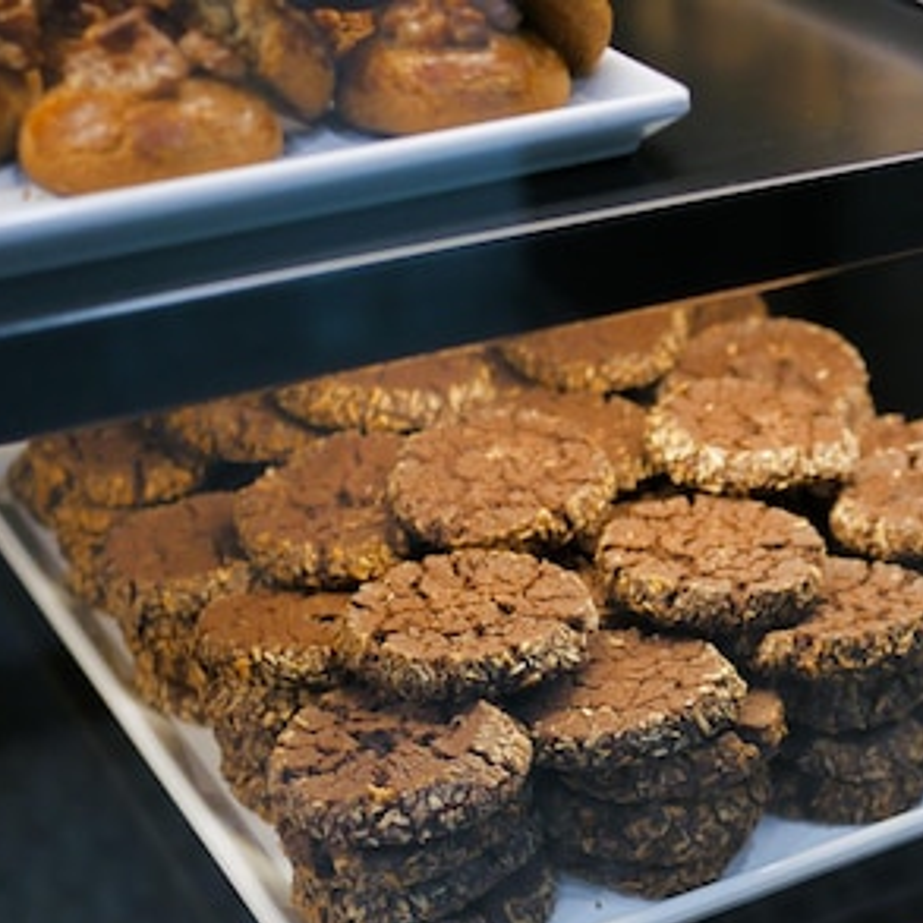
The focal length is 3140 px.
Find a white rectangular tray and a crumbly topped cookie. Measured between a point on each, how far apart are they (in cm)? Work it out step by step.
White rectangular tray: pixel (581, 899), depth ≈ 80.5 cm
Crumbly topped cookie: pixel (395, 767), depth ≈ 76.4 cm
Offset in the image plane ≈ 5.5 cm
Depth offset = 80.5 − 76.4 = 4.1 cm
Distance = √(offset in the image plane² + depth offset²) = √(5.5² + 4.1²) = 6.9 cm
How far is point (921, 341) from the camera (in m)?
1.01
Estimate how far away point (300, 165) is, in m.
0.65
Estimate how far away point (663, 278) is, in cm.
67.7
